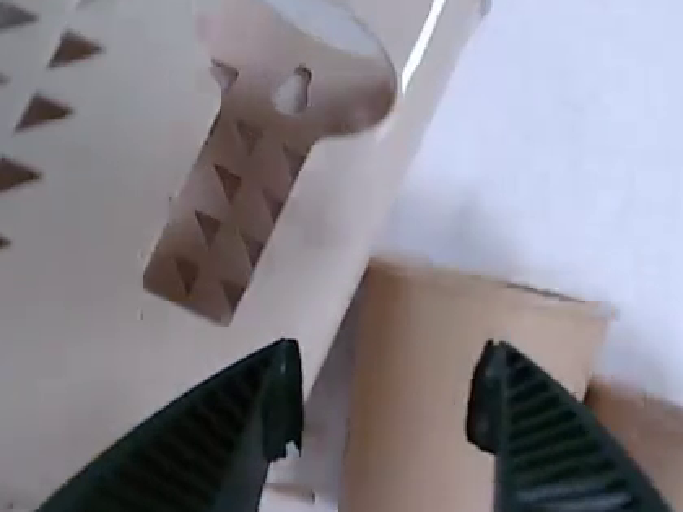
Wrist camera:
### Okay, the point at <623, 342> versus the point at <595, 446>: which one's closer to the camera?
The point at <595, 446> is in front.

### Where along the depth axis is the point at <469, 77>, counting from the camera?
10.3 inches, roughly.

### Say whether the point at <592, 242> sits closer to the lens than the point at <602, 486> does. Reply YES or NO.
NO

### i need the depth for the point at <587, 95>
About 10.5 inches.

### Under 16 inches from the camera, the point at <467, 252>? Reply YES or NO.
YES

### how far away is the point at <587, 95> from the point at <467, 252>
About 2.8 inches, straight-line.

